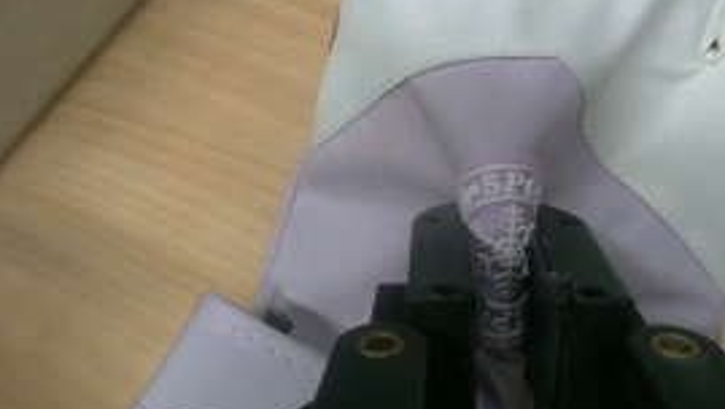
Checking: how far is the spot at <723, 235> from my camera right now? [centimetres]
Measured from the camera, the spot at <723, 235> is 9.9 centimeters away.
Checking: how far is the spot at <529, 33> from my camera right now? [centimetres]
Measured from the camera, the spot at <529, 33> is 9.0 centimeters away.
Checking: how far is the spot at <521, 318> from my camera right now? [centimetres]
Measured from the camera, the spot at <521, 318> is 9.0 centimeters away.
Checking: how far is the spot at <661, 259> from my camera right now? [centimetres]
Measured from the camera, the spot at <661, 259> is 9.8 centimeters away.
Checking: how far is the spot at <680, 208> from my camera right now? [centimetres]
Measured from the camera, the spot at <680, 208> is 9.8 centimeters away.
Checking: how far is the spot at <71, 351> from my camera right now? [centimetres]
Measured from the camera, the spot at <71, 351> is 21.6 centimeters away.
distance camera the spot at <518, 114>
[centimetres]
The z-distance from the camera to the spot at <518, 114> is 9.0 centimeters.
